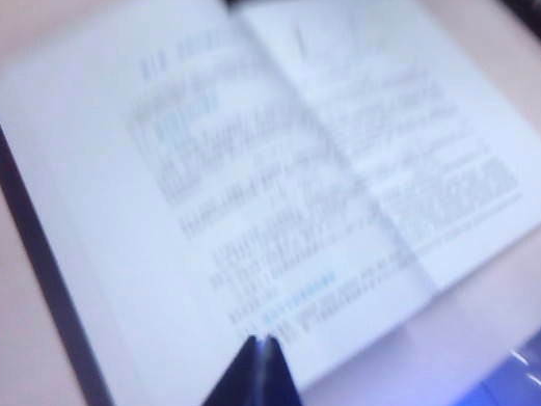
Does the hand's line of travel pass the book near <279, 164> at a distance of 0.94 inches or less? Yes or no?
=> No.
How far past the fingertips, in the pointing direction, is the book near <279, 164>, in inches?
=> Approx. 6.5 inches.
